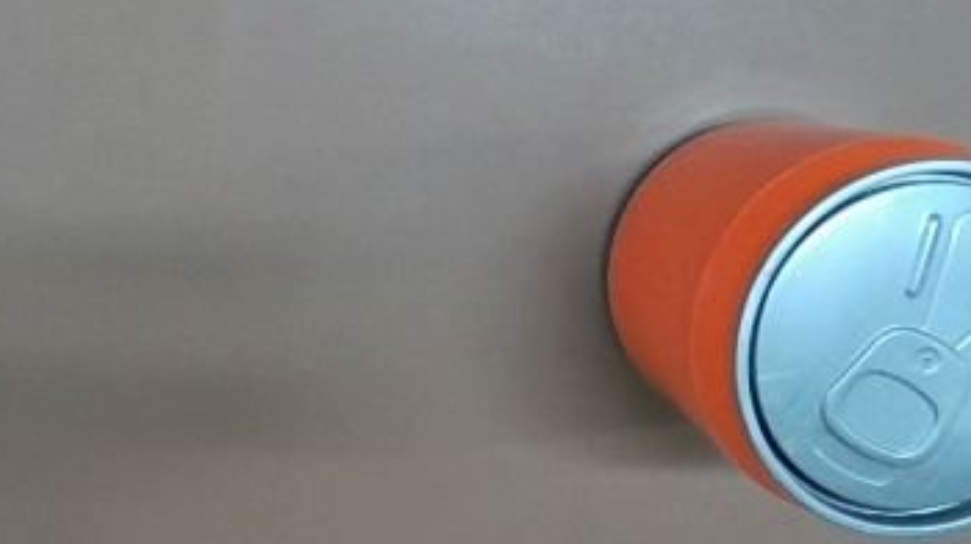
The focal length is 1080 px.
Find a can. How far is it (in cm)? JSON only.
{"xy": [880, 315], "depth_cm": 44.6}
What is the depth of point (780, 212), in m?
0.455
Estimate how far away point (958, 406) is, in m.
0.452
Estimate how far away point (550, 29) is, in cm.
62.4
